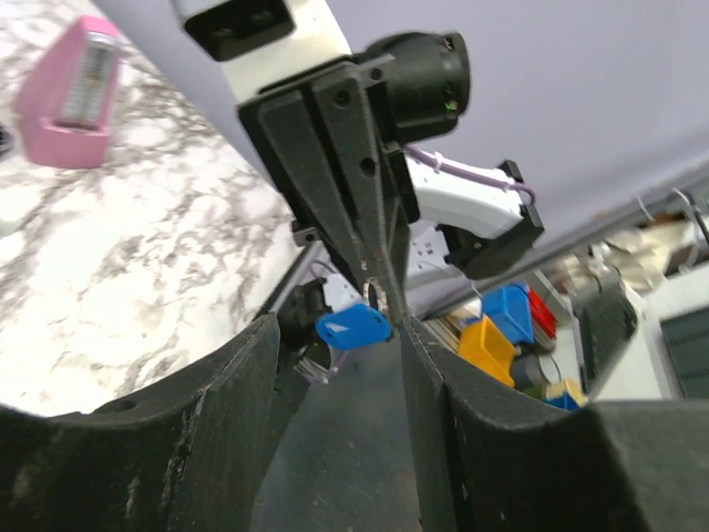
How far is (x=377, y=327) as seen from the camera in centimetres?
19.4

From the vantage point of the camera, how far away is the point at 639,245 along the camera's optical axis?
1403mm

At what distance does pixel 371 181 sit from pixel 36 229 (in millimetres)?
530

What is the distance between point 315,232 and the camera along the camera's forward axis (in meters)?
0.262

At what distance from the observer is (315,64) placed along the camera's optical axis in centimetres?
20.4

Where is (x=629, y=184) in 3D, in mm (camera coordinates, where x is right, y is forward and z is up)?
(456, 720, 145)

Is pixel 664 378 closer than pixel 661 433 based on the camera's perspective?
No

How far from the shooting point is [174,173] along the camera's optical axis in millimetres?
730

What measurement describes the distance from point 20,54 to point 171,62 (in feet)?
0.821

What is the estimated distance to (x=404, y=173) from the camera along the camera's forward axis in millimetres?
244

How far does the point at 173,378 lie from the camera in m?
0.092

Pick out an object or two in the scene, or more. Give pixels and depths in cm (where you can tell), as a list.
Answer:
- key (352, 328): 19.9 cm
- keyring (379, 295)

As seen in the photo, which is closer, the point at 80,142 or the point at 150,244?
the point at 80,142

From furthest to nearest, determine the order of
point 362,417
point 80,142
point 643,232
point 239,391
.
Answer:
point 643,232 > point 362,417 > point 80,142 > point 239,391

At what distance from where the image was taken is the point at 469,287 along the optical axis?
36.18 inches

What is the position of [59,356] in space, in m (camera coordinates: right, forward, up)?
(-0.348, 0.500, -0.099)

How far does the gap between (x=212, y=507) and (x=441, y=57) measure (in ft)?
0.912

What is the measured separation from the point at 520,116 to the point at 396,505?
693 millimetres
